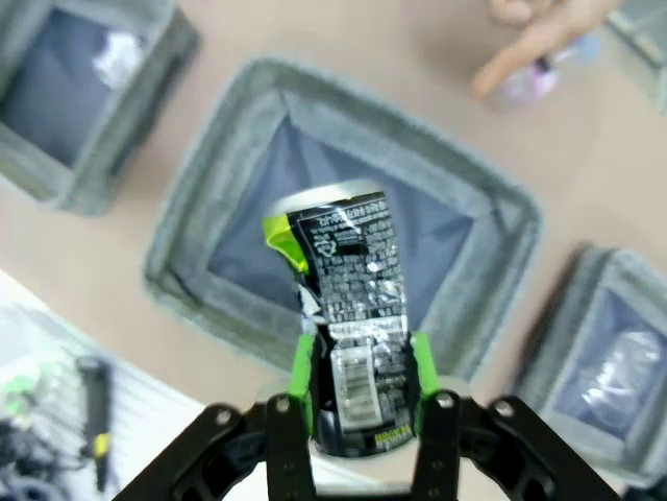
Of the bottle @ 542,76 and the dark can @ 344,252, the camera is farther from the bottle.
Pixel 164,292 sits 11.4 inches from the camera.
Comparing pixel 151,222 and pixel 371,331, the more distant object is pixel 151,222.
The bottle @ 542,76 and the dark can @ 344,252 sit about 12.5 inches from each other.
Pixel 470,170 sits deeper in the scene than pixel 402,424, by 6.9 inches.
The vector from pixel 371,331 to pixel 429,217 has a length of 9.6 inches.
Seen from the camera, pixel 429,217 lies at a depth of 13.9 inches.
